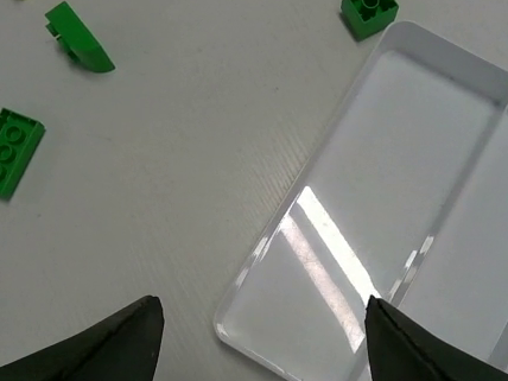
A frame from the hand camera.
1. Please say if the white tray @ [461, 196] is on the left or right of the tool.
right
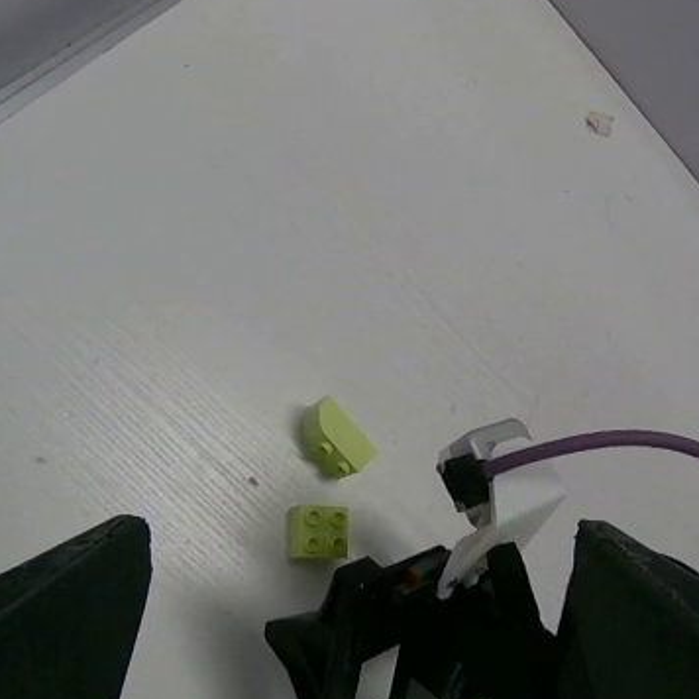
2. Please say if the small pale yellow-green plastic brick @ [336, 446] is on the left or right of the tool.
left
